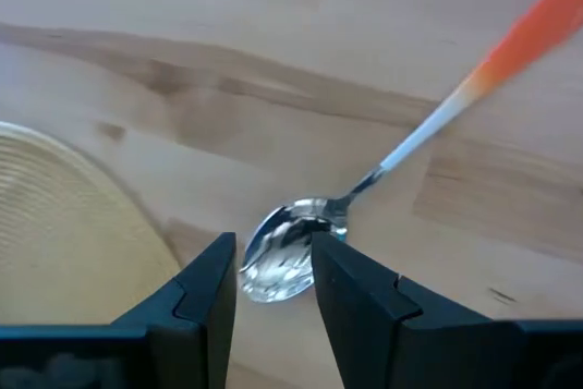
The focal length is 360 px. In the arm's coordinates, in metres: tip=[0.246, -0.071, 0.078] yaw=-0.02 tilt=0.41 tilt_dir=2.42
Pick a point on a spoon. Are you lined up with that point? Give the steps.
Spoon: pixel (284, 258)
Going straight down, the gripper lands at: (315, 212)
Offset right in the picture: about -0.014 m
Offset up in the picture: about -0.022 m
Picture right, in the arm's axes = (cos(yaw), sin(yaw)) = (cos(-0.02), sin(-0.02)) = (1.000, -0.020)
Picture up, in the arm's axes = (-sin(yaw), cos(yaw)) = (0.020, 1.000)
Move = offset right * picture right + offset up * picture up = -0.014 * (1.000, -0.020) + (-0.022) * (0.020, 1.000) = (-0.014, -0.022) m
Target = tip + move = (0.246, -0.071) + (-0.014, -0.022) = (0.232, -0.093) m
Length of the move = sqrt((-0.014)^2 + (-0.022)^2) = 0.026 m
Lined up (within 0.02 m)? 0.026 >= 0.02, so no
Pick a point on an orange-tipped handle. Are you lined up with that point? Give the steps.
Orange-tipped handle: pixel (538, 36)
Going straight down, the gripper lands at: (315, 212)
Offset right in the picture: about 0.095 m
Offset up in the picture: about 0.083 m
Picture right, in the arm's axes = (cos(yaw), sin(yaw)) = (cos(-0.02), sin(-0.02)) = (1.000, -0.020)
Picture up, in the arm's axes = (-sin(yaw), cos(yaw)) = (0.020, 1.000)
Move = offset right * picture right + offset up * picture up = 0.095 * (1.000, -0.020) + 0.083 * (0.020, 1.000) = (0.097, 0.081) m
Target = tip + move = (0.246, -0.071) + (0.097, 0.081) = (0.343, 0.010) m
Length of the move = sqrt(0.097^2 + 0.081^2) = 0.126 m
Lined up (within 0.02 m)? 0.126 >= 0.02, so no
